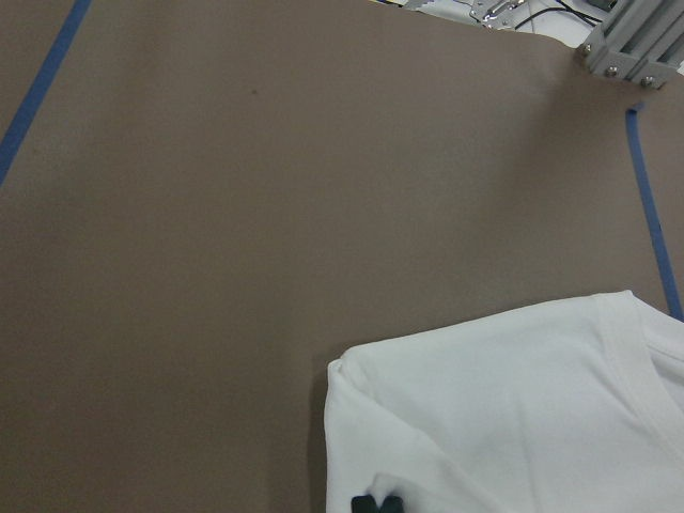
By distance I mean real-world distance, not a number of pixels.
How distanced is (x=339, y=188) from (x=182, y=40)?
14.9 centimetres

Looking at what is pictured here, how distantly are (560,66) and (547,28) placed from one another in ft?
0.809

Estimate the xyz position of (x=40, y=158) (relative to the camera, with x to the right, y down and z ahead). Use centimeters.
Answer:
(-16.4, -5.5, 26.9)

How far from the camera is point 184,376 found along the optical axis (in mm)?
233

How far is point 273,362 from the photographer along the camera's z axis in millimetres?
243

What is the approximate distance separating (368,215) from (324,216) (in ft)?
0.087

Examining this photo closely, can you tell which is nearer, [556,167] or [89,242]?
[89,242]

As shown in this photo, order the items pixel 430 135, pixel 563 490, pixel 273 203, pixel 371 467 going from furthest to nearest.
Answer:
1. pixel 430 135
2. pixel 273 203
3. pixel 563 490
4. pixel 371 467

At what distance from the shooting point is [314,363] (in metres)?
0.247

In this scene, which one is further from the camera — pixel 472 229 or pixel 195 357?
pixel 472 229

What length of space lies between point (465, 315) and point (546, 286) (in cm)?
5.8

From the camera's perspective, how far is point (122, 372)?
228mm

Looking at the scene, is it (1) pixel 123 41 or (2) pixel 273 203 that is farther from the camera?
(1) pixel 123 41

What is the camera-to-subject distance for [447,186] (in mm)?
315

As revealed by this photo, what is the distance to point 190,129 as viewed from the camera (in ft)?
0.973

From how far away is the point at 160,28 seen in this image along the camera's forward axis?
1.077 ft

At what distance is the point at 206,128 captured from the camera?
0.299 meters

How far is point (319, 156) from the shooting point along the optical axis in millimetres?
306

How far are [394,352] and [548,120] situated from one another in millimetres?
219

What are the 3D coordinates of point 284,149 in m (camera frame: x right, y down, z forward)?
(-0.035, -0.067, 0.304)

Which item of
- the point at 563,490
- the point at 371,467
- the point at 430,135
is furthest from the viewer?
the point at 430,135

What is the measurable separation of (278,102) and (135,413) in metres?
0.203

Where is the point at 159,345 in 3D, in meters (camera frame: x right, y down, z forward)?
(-0.087, 0.041, 0.237)
